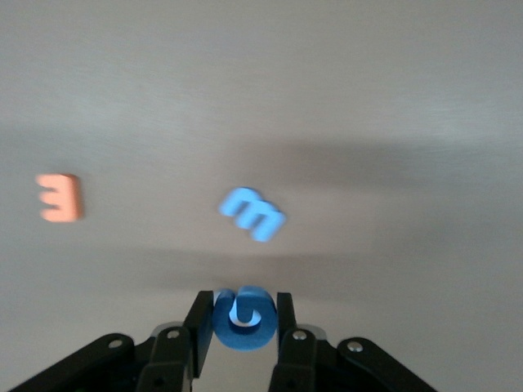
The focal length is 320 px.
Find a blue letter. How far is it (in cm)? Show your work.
Location: (243, 319)
Opposite edges: (238, 290), (251, 349)
Apparent span = √((251 − 238)² + (349 − 290)²) = 60 px
Physical span ≈ 2.8 cm
Depth = focal length × physical span ÷ apparent span = 320 × 2.8 ÷ 60 = 14.9 cm
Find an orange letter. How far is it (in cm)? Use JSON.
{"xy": [60, 198], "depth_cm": 21.0}
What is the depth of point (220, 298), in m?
0.148
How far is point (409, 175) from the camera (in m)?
0.211
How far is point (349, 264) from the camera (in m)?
0.222
